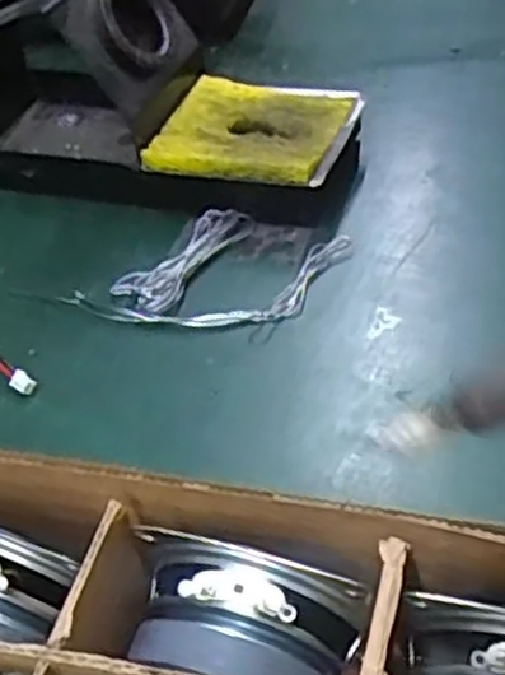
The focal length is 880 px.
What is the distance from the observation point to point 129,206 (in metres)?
0.350

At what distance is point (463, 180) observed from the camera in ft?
1.120

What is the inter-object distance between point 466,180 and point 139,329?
14.2cm

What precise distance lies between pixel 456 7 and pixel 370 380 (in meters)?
0.239

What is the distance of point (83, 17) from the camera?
0.317 meters

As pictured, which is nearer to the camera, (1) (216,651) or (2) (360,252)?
(1) (216,651)

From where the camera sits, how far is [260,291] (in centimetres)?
30.5

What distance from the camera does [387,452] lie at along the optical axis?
9.83 inches

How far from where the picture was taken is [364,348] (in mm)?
281

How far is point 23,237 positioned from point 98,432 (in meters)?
0.109

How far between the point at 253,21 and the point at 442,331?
24.4 centimetres

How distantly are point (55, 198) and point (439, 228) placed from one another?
0.504 ft

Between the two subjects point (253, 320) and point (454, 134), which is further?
point (454, 134)

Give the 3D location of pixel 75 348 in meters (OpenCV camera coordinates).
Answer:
(-0.058, 0.004, 0.290)

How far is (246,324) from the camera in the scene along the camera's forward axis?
0.292m

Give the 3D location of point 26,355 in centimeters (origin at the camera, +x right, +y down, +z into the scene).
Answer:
(-7.5, 0.6, 29.0)

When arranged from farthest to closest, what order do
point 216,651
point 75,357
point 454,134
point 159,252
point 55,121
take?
1. point 55,121
2. point 454,134
3. point 159,252
4. point 75,357
5. point 216,651

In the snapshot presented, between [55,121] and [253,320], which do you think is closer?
[253,320]

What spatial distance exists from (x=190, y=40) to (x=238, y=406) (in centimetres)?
16.9

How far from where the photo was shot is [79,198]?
13.99 inches

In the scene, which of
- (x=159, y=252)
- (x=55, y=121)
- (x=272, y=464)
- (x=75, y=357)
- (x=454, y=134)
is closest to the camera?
(x=272, y=464)

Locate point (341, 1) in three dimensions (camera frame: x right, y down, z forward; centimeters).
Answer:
(4.4, -16.6, 44.3)

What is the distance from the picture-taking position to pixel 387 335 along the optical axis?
28.2cm
